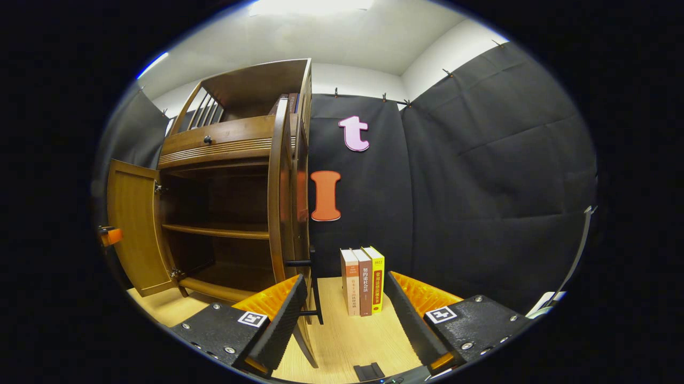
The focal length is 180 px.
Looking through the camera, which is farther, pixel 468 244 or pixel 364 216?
pixel 364 216

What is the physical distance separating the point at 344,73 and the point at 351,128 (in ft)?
4.878

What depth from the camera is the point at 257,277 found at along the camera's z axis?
2.024 ft

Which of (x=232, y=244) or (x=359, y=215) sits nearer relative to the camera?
(x=232, y=244)

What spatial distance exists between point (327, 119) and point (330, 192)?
54.7 cm

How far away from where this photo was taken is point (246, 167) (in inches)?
17.42

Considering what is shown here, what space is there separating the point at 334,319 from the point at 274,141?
24.53 inches

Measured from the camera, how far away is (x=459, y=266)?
62.0 cm

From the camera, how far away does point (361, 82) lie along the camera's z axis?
1708mm

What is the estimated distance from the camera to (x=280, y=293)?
106 mm

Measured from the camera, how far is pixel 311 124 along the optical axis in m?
0.979

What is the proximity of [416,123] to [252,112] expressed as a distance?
1.080m

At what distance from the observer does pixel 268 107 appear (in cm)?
81.0

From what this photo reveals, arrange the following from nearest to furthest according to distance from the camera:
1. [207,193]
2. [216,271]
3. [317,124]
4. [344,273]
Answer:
[344,273] → [216,271] → [207,193] → [317,124]

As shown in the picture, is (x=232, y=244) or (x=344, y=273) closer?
(x=344, y=273)

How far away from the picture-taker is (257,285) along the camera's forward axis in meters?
0.536

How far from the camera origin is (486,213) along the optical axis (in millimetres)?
539

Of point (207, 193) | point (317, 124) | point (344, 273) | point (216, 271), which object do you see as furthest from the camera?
point (317, 124)

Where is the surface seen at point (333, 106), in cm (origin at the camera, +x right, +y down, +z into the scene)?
(-7.2, -71.0, 104.5)

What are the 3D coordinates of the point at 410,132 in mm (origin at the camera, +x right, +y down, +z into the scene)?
(486, -530, 1103)

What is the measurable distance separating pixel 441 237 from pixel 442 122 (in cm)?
73.7

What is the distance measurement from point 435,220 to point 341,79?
204.0 centimetres

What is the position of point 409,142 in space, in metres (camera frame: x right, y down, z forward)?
(0.474, -0.434, 1.109)
